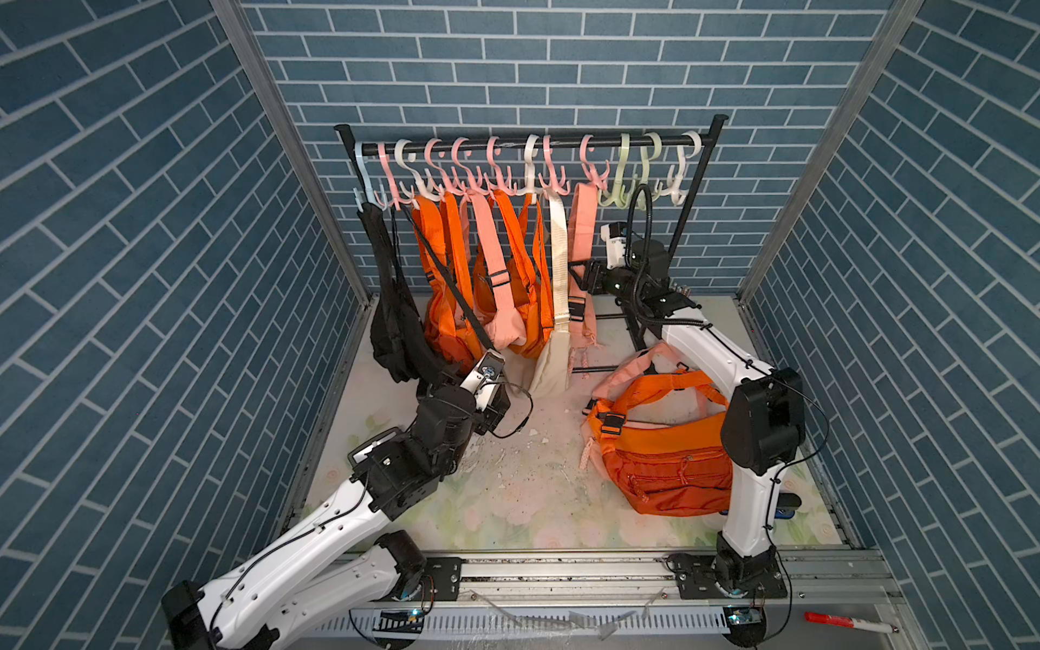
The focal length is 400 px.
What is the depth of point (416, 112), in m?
0.856
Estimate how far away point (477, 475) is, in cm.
88.4
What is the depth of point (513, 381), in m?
0.990
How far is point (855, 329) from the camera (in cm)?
84.1
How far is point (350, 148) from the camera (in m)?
0.645
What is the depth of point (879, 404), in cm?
77.6
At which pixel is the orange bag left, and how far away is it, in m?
(451, 326), 0.882 m
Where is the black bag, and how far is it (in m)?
(400, 346), 0.838 m
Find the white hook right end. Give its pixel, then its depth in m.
(674, 188), 0.769 m
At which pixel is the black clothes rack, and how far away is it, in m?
(359, 148), 0.644 m
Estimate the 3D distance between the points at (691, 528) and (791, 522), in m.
0.209
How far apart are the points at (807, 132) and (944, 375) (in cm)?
57.2
